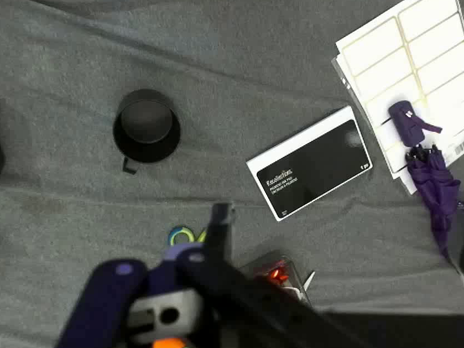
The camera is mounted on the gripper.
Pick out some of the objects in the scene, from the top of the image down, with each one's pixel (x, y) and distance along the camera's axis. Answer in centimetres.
1. black mug: [146, 128]; 58.3 cm
2. purple umbrella: [438, 190]; 72.4 cm
3. scissors: [191, 237]; 67.0 cm

